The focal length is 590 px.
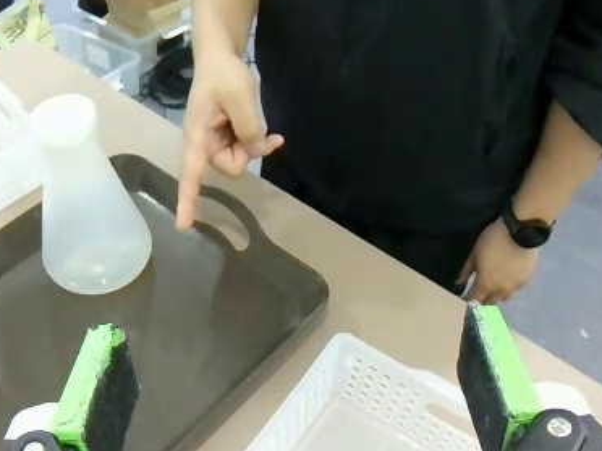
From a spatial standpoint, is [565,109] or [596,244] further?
[596,244]

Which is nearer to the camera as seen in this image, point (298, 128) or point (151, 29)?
point (298, 128)

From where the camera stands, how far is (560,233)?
183.5cm

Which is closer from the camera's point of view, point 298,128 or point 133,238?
point 133,238

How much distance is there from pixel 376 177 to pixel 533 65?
0.206m

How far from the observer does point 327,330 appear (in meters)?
0.509

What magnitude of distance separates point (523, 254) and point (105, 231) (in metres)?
0.442

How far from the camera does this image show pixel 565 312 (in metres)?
1.636

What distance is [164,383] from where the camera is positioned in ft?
1.515

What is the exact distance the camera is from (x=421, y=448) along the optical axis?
0.435 meters

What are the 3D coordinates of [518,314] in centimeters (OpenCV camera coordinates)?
(63.4, 26.4, 162.5)

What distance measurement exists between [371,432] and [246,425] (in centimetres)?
9.8

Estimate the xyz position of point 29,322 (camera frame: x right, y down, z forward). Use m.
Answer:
(-0.244, 0.090, 0.488)

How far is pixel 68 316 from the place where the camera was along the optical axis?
0.497 meters

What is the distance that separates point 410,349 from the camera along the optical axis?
1.651 ft

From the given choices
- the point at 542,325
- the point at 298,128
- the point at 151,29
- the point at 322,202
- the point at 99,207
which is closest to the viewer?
the point at 99,207

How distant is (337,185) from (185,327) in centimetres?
25.8

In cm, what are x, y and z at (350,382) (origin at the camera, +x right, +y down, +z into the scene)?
(3.8, 12.1, 44.1)

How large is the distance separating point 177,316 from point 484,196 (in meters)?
0.338

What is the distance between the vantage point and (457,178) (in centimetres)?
58.3

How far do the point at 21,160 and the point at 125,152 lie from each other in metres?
0.130

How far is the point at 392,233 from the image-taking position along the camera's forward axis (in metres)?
0.691

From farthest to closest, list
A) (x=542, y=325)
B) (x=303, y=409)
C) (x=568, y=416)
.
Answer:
(x=542, y=325)
(x=303, y=409)
(x=568, y=416)
